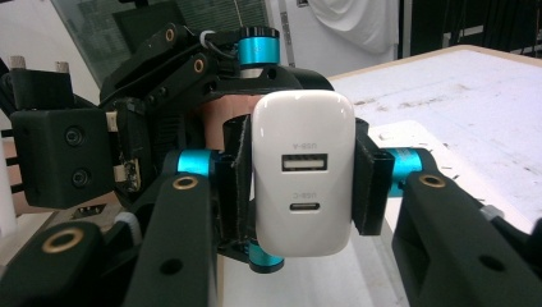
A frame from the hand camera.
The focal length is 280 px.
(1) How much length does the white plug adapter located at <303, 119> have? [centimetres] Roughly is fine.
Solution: 6 centimeters
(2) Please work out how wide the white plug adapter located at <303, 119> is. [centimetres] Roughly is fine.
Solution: 3 centimeters
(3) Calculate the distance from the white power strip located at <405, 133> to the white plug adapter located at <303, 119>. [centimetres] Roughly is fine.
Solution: 25 centimeters
